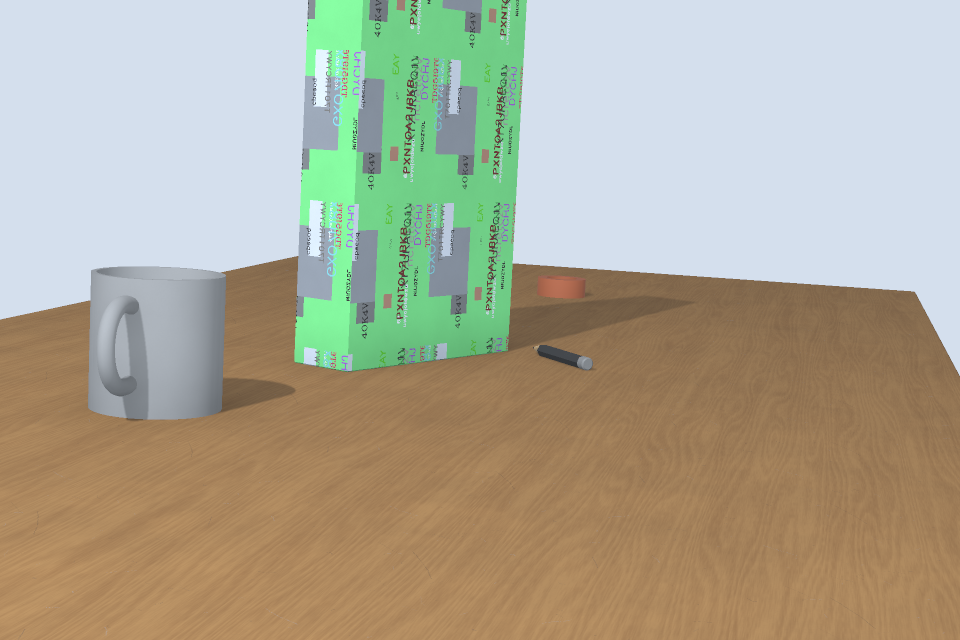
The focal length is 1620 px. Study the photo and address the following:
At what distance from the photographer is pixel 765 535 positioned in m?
0.734

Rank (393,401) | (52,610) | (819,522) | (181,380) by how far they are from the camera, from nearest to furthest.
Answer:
1. (52,610)
2. (819,522)
3. (181,380)
4. (393,401)

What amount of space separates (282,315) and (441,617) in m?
0.872

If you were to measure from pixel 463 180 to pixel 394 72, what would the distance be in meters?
0.113

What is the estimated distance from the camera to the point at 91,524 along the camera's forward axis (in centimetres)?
69.2

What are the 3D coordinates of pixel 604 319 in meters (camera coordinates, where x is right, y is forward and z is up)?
(0.118, 1.535, 0.000)

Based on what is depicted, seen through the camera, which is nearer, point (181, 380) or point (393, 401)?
point (181, 380)

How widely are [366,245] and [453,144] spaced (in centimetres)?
11.7

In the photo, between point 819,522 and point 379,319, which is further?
point 379,319

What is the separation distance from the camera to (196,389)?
94.0cm

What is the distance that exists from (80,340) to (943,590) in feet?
2.473

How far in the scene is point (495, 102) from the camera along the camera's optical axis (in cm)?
123.5

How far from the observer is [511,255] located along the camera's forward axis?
50.14 inches

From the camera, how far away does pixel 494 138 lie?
4.065ft

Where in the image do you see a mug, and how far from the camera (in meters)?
(156, 342), 0.924 meters

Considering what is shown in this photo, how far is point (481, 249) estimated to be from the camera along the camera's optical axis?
4.076 feet

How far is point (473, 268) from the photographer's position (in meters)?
1.237

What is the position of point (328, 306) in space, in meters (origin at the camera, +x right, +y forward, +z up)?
(-0.107, 1.145, 0.010)
